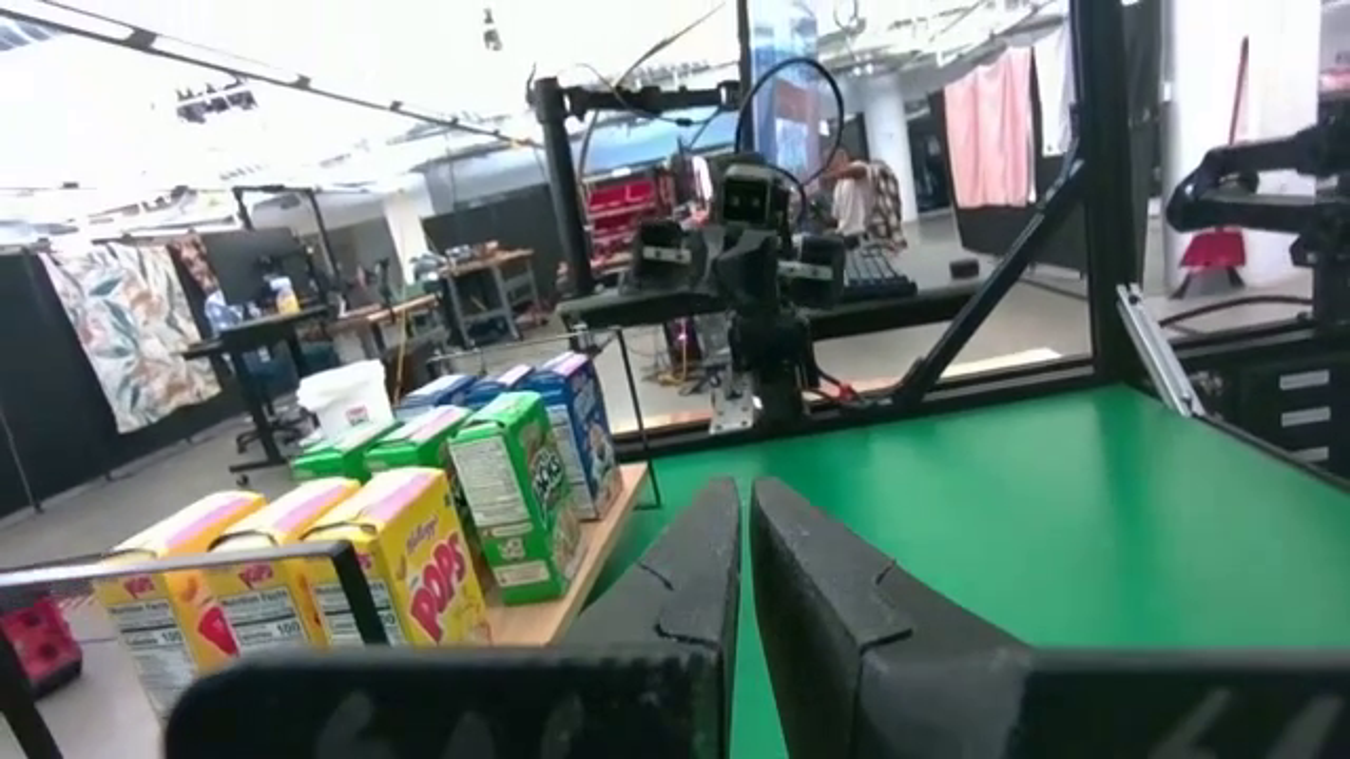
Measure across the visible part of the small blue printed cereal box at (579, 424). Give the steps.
True span ~ 12.8 cm
Endpoints: (552, 358), (610, 501)
Span in pixels = sqrt((610 - 552)**2 + (501 - 358)**2) = 154 px
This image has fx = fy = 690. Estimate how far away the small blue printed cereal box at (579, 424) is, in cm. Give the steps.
Distance from the camera = focal length * true span / span in pixels = 690 * 12.8 / 154 = 57.4 cm
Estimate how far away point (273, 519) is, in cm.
31.6
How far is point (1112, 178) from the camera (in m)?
0.678
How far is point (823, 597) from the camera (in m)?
0.067
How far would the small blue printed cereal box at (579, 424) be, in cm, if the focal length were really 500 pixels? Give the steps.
Distance from the camera = focal length * true span / span in pixels = 500 * 12.8 / 154 = 41.6 cm
